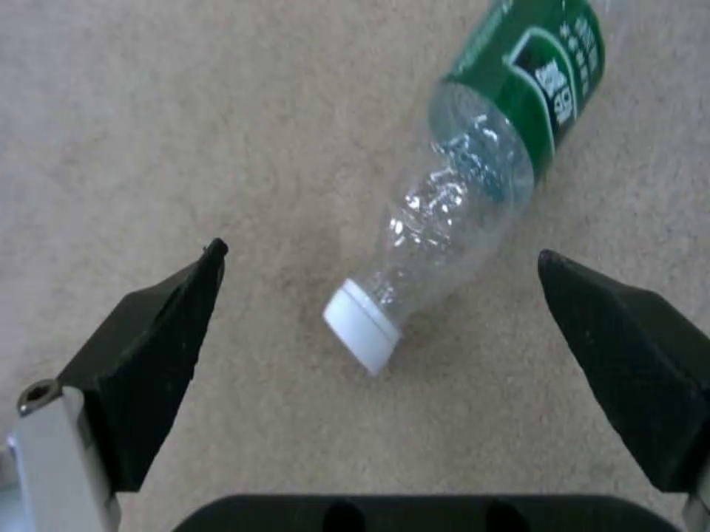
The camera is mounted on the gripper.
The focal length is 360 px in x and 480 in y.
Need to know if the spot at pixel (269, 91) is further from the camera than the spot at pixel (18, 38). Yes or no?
no
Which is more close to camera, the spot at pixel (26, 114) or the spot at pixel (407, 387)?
Pretty sure it's the spot at pixel (407, 387).
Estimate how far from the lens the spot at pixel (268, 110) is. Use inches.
Somewhere near 7.9 inches.
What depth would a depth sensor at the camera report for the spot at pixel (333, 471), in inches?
Its depth is about 6.1 inches.
